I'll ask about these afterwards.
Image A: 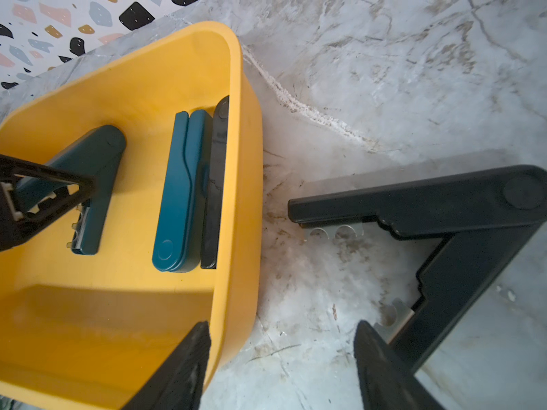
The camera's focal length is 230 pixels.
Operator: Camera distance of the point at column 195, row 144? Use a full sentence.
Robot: From the lens, the point at column 195, row 144 is about 0.210 m away.
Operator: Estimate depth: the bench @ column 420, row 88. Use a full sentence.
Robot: The bench @ column 420, row 88 has a depth from the camera of 0.171 m.
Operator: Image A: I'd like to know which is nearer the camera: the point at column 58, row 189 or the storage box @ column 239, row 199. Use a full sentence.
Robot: When the point at column 58, row 189 and the storage box @ column 239, row 199 are compared by distance to the camera, the closer is the storage box @ column 239, row 199.
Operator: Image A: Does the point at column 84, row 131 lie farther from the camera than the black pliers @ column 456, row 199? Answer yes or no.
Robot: yes
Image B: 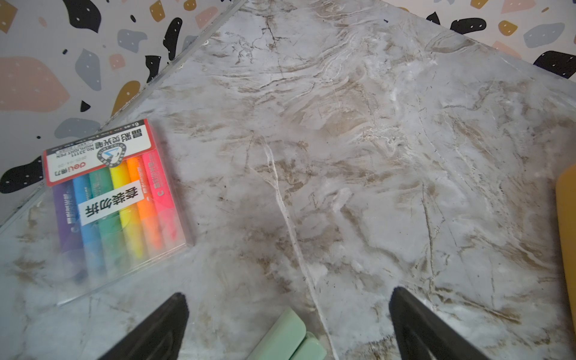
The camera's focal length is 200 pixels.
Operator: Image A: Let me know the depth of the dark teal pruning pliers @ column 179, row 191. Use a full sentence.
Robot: The dark teal pruning pliers @ column 179, row 191 lies at roughly 0.199 m from the camera.
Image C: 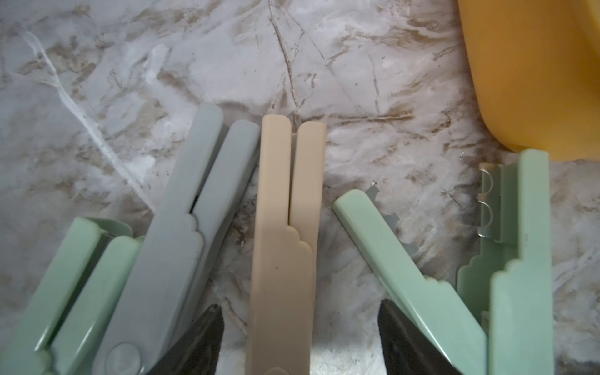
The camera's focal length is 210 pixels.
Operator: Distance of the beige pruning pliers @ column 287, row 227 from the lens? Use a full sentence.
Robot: The camera's distance to the beige pruning pliers @ column 287, row 227 comes out to 0.105 m.
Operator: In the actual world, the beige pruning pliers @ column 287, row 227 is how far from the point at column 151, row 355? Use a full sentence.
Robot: A straight line from the beige pruning pliers @ column 287, row 227 to the point at column 151, row 355 would be 0.080 m long.
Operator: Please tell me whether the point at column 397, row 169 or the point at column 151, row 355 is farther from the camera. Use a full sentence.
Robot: Between the point at column 151, row 355 and the point at column 397, row 169, the one that lies farther from the camera is the point at column 397, row 169.
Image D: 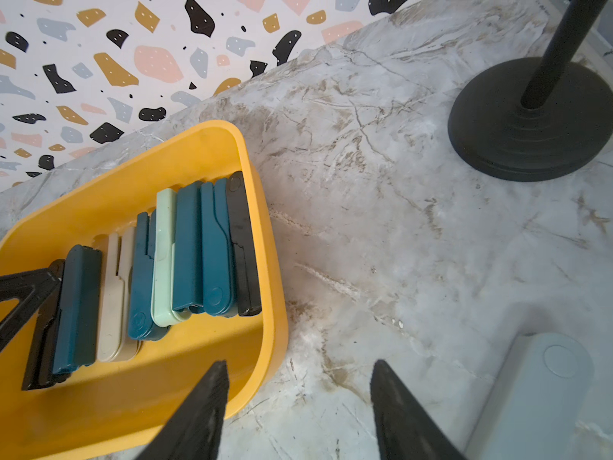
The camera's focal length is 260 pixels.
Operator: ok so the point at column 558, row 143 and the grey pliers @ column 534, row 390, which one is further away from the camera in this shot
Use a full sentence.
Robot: As for the point at column 558, row 143 and the grey pliers @ column 534, row 390, the farther away is the point at column 558, row 143.
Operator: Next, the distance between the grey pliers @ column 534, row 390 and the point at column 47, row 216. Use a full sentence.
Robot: As the crow flies, the grey pliers @ column 534, row 390 to the point at column 47, row 216 is 0.500 m.
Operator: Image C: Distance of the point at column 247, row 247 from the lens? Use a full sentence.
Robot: The camera is separated from the point at column 247, row 247 by 0.130 m.
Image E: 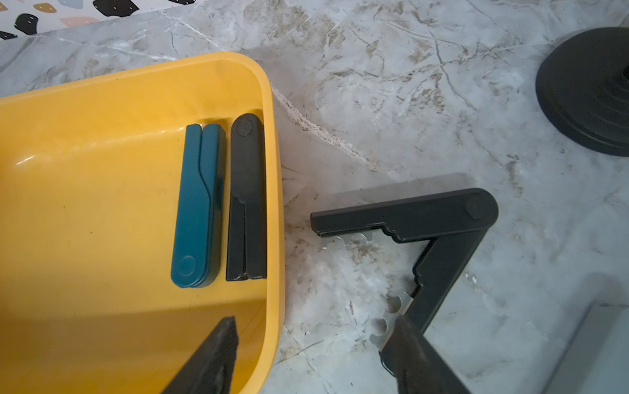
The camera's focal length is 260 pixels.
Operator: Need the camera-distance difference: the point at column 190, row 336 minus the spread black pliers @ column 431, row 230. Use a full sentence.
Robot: From the camera, the point at column 190, row 336 is more distant than the spread black pliers @ column 431, row 230 by 0.030 m.
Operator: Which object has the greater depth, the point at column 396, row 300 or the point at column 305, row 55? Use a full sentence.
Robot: From the camera's viewpoint, the farther of the point at column 396, row 300 and the point at column 305, row 55 is the point at column 305, row 55.
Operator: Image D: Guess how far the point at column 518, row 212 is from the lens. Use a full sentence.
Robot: The point at column 518, row 212 appears at a camera distance of 0.214 m.
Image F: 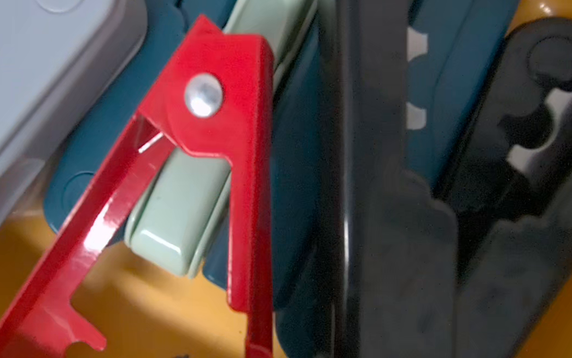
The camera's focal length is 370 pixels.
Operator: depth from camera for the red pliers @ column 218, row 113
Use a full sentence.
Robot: The camera sees the red pliers @ column 218, row 113 at a depth of 0.087 m.
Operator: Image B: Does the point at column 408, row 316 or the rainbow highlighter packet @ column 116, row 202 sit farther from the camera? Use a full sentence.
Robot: Ranking the point at column 408, row 316 and the rainbow highlighter packet @ column 116, row 202 by depth, the farther comes out as the rainbow highlighter packet @ column 116, row 202.
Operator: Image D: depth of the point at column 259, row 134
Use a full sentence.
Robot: Seen from the camera, the point at column 259, row 134 lies at a depth of 0.336 m.
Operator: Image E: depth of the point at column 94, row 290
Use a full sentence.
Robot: The scene depth at the point at column 94, row 290 is 0.253 m.
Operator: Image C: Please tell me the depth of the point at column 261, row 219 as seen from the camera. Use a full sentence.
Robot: In camera coordinates, the point at column 261, row 219 has a depth of 0.107 m.
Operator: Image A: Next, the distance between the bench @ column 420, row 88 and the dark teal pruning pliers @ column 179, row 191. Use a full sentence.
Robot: Going straight from the bench @ column 420, row 88 to the dark teal pruning pliers @ column 179, row 191 covers 0.208 m.
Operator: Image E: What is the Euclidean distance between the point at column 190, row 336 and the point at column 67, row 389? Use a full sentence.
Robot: The Euclidean distance from the point at column 190, row 336 to the point at column 67, row 389 measures 0.097 m.
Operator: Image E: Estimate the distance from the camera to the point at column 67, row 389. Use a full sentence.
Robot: The point at column 67, row 389 is at a depth of 0.213 m.
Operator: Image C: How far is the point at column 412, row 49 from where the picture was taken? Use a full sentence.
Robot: The camera is separated from the point at column 412, row 49 by 0.154 m.
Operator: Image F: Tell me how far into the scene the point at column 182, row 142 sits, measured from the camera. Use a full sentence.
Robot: The scene depth at the point at column 182, row 142 is 0.089 m.
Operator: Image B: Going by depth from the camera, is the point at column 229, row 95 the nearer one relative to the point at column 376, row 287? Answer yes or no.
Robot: no
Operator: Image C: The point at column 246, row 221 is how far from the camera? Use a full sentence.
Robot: The estimated depth of the point at column 246, row 221 from the camera is 0.133 m.
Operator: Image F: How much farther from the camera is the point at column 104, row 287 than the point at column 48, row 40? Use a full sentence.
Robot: Depth-wise, the point at column 104, row 287 exceeds the point at column 48, row 40 by 0.051 m.
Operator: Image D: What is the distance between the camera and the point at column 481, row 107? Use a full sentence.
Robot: The point at column 481, row 107 has a depth from the camera of 0.237 m.
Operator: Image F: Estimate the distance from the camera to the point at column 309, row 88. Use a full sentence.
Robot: The camera's distance to the point at column 309, row 88 comes out to 0.119 m.
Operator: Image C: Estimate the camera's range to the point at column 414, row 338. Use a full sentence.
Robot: In camera coordinates, the point at column 414, row 338 has a depth of 0.069 m.
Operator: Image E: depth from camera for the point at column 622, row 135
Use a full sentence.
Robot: The range from the camera to the point at column 622, row 135 is 0.204 m.
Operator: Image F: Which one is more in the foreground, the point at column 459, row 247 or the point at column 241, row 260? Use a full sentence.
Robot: When the point at column 459, row 247 and the point at column 241, row 260 are compared by distance to the camera, the closer is the point at column 241, row 260.
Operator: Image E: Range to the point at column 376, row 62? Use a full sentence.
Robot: The distance from the camera to the point at column 376, row 62 is 0.274 m.
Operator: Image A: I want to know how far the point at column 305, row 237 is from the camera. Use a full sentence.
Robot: The distance between the lens and the point at column 305, row 237 is 0.178 m.
